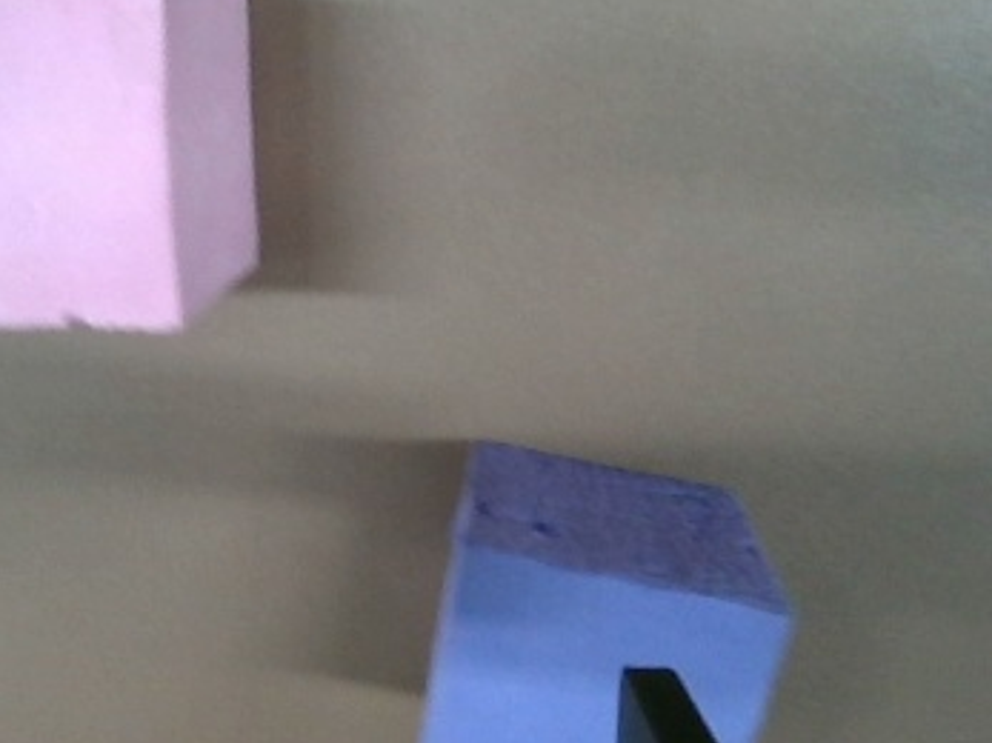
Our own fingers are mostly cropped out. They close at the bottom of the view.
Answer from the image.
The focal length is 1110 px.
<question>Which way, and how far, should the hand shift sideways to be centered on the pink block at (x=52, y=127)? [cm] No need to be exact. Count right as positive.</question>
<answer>-4</answer>
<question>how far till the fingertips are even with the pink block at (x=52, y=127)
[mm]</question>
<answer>38</answer>
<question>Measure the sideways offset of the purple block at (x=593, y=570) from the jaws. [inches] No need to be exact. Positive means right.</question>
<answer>2</answer>
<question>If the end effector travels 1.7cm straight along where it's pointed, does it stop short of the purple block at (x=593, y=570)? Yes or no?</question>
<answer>Yes</answer>
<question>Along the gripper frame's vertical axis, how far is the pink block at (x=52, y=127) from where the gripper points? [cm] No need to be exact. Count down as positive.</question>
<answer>-9</answer>
